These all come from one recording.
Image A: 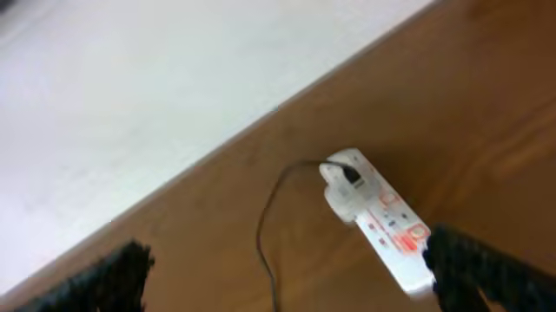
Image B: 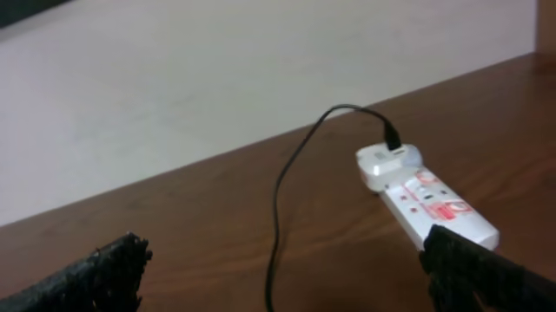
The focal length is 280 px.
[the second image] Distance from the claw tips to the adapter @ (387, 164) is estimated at 26.6 cm.
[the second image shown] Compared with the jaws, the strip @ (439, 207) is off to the right.
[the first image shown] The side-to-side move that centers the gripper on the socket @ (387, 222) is 13.4 cm right.
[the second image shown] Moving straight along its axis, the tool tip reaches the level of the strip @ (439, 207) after 16.8 cm.
